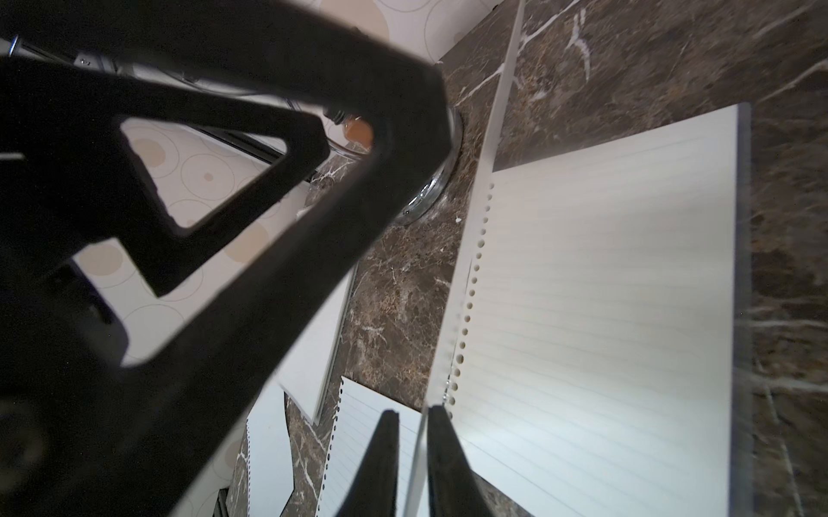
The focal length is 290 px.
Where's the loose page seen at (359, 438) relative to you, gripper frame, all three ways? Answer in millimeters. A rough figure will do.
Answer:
57 to the left, 204 down, 127 forward
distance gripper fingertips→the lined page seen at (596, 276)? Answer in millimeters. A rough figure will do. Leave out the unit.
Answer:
136
